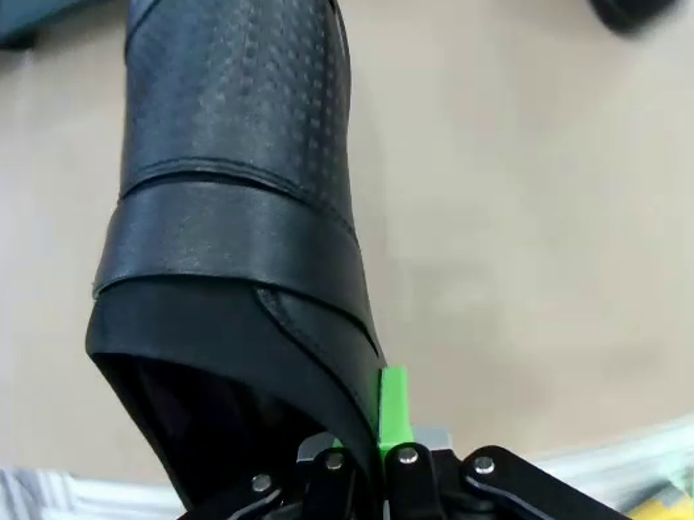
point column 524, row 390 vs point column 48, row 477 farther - point column 48, row 477
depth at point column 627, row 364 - 32 cm
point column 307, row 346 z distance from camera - 10 cm
